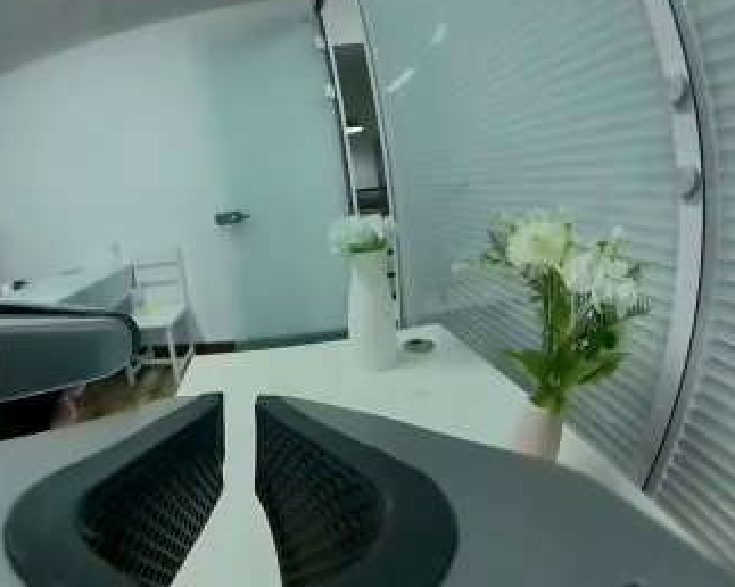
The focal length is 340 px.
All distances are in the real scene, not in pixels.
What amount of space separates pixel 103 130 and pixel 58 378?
258.4cm

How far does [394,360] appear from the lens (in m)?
0.722

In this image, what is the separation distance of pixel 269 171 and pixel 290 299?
0.893m

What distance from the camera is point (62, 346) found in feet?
0.332

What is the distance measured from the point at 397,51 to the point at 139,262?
6.919 feet

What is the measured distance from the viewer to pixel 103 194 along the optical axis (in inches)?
72.20

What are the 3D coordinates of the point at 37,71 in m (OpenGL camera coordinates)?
(-2.379, 1.655, -1.399)

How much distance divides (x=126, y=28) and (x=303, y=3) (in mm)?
1338

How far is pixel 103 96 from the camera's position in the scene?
163.4 cm

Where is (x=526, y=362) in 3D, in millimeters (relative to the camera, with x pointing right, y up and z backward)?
(149, -66, -336)

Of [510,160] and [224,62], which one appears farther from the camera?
[224,62]

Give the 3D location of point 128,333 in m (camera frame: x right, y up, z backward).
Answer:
(-0.103, -0.022, -0.128)

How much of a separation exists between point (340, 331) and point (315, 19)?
7.255ft

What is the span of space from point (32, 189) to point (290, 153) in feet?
6.693

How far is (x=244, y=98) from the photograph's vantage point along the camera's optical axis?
192.1cm

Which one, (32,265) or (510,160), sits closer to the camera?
(510,160)

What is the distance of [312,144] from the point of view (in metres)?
2.118

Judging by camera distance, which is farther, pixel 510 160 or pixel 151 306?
pixel 151 306

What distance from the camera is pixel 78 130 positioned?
5.401 feet

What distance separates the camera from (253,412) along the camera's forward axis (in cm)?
57.3

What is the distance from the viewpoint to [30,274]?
182.0 centimetres
